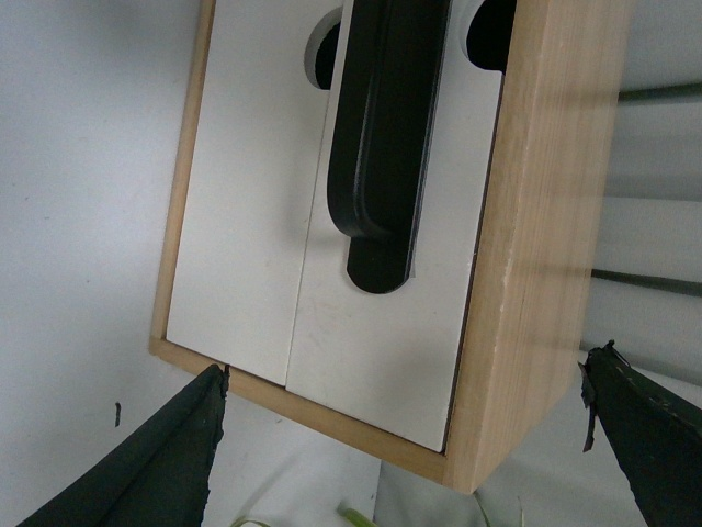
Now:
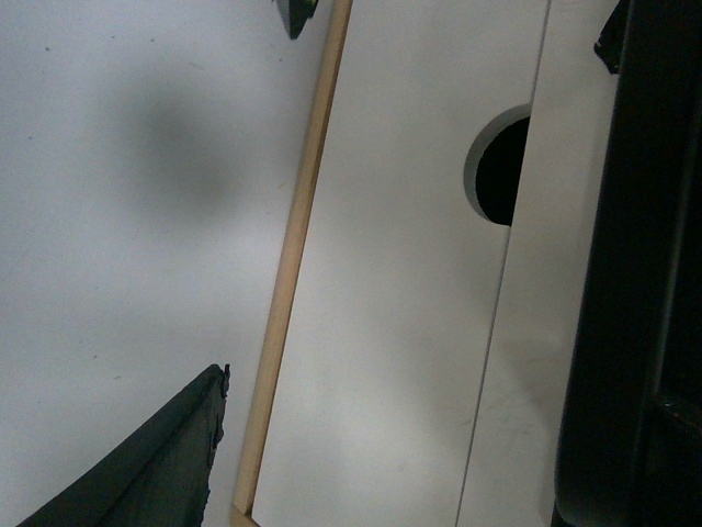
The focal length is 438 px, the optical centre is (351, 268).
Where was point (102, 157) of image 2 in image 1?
[17, 35]
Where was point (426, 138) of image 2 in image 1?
[281, 34]
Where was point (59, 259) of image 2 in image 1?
out of view
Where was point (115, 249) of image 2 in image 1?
[36, 115]
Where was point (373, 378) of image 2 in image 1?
[248, 209]
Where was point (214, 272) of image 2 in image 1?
[123, 145]
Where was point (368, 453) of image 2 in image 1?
[245, 261]
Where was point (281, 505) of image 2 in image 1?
[187, 320]
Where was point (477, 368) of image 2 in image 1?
[310, 184]
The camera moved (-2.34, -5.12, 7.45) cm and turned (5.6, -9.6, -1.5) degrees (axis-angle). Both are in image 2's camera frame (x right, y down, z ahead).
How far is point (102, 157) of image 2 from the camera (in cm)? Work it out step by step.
In image 1: (17, 35)
Lens distortion: small
With the camera's turn undone = (17, 35) rotated by (-5.6, 9.6, 1.5) degrees = (136, 100)
Shift in y = 100 − 157 = -57 px
Pixels from centre = 100 − 268 = -168 px
Depth = (focal length × move down − pixels from centre × move ahead) / shift = (438 × (-5.12) − (-168) × 7.45) / (-57) = (-2242.56 − (-1251.6)) / (-57) = -990.96 / (-57) = 17.4 cm
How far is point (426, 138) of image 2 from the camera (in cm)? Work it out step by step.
In image 1: (281, 34)
Lens distortion: small
With the camera's turn undone = (281, 34) rotated by (-5.6, 9.6, 1.5) degrees = (362, 88)
Shift in x = 362 − 426 = -64 px
Pixels from centre = 362 − 351 = 11 px
Depth = (focal length × move right − pixels from centre × move ahead) / shift = (438 × (-2.34) − 11 × 7.45) / (-64) = (-1024.92 − 81.95) / (-64) = -1106.87 / (-64) = 17.3 cm
